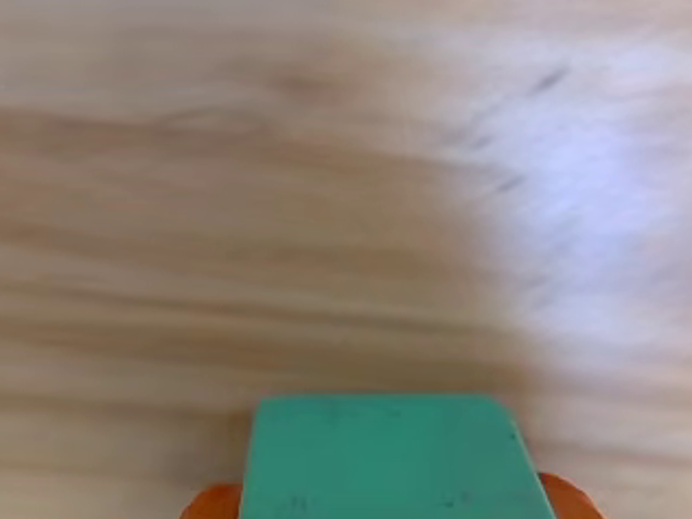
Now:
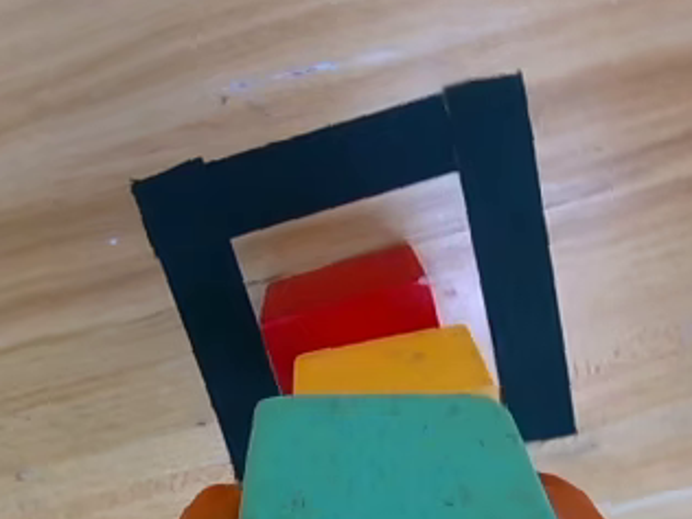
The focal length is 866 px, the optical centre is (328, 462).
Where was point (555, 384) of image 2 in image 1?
out of view
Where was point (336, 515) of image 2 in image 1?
moved
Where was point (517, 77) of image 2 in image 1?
out of view
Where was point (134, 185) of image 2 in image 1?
out of view
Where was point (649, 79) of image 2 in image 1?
out of view
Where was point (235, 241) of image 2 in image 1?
out of view
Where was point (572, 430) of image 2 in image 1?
out of view
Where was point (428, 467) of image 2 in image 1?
moved
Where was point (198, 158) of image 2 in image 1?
out of view
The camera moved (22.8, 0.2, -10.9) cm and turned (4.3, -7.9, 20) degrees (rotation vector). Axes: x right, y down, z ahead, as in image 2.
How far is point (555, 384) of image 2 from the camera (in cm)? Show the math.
Same point in image 1: out of view, so can't triangulate
Depth ≈ 25.0 cm
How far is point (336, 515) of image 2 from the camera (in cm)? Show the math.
Same point in image 1: it moved, so can't triangulate
Depth ≈ 10.7 cm
